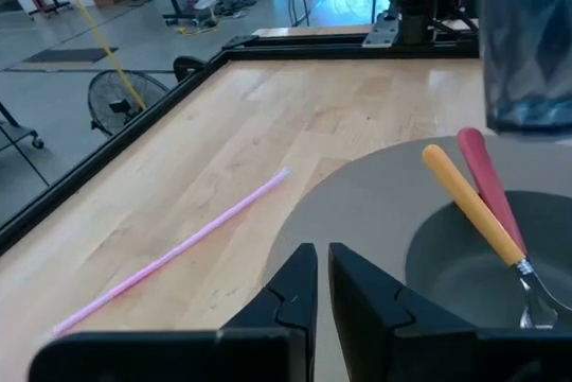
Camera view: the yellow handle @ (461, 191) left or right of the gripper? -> Right.
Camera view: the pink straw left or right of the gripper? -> Left.
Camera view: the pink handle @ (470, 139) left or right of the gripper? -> Right.
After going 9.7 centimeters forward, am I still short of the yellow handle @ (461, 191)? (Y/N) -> Y.
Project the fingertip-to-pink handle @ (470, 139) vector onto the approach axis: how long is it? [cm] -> Approx. 15.3 centimeters.
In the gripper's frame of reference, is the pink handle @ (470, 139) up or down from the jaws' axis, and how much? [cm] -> 0.8 centimeters up.
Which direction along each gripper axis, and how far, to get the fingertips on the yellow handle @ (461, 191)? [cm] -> 10.7 centimeters right; 2.1 centimeters down; 12.2 centimeters forward.
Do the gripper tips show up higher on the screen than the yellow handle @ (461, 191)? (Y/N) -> N.
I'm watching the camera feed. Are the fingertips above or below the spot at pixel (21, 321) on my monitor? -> Above.
